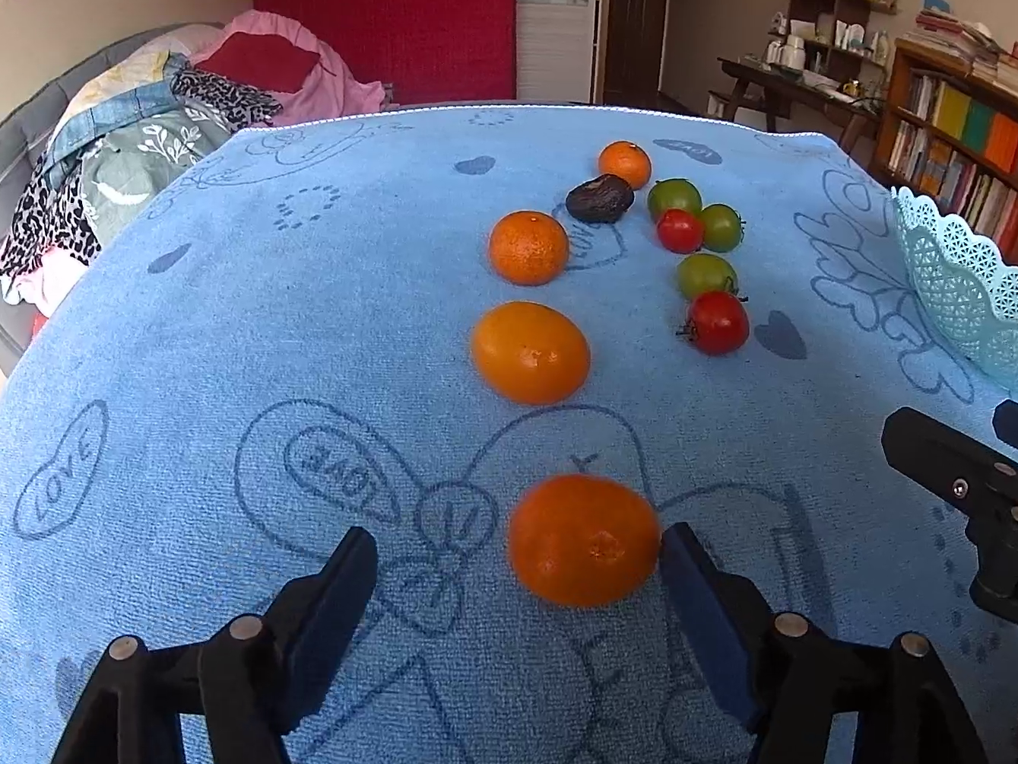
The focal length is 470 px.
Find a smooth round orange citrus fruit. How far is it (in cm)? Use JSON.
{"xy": [584, 536], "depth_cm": 11.6}
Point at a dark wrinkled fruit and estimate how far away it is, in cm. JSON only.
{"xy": [600, 198], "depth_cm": 25.7}
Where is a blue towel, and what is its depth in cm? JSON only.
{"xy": [255, 377], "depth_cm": 18.2}
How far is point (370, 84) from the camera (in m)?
1.744
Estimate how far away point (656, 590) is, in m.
0.134
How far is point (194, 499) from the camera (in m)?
0.141
